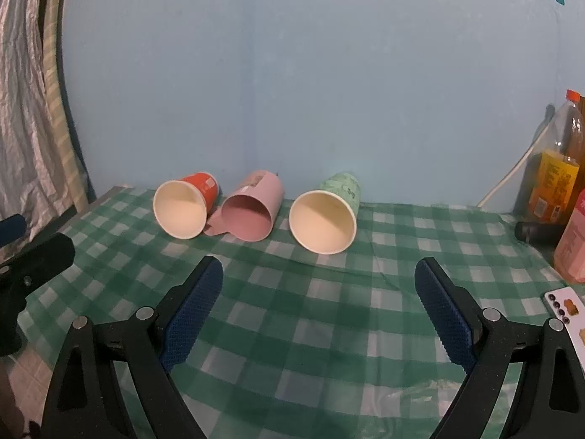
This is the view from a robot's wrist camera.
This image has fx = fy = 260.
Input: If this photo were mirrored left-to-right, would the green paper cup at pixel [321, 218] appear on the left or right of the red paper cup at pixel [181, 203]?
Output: left
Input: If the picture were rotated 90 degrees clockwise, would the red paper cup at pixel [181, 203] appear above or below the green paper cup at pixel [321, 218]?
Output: above
